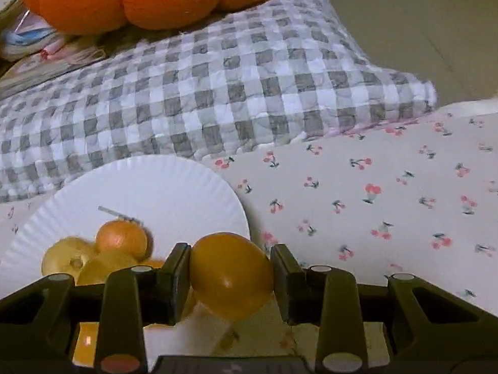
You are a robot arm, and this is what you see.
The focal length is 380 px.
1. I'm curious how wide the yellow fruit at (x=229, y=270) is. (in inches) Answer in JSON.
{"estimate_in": 1.3}
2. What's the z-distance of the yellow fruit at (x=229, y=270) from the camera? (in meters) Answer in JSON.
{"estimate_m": 0.123}
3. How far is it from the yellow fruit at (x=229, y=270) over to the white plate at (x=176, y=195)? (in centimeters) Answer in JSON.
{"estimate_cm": 16.3}
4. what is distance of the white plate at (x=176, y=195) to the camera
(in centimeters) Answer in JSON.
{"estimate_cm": 28.0}
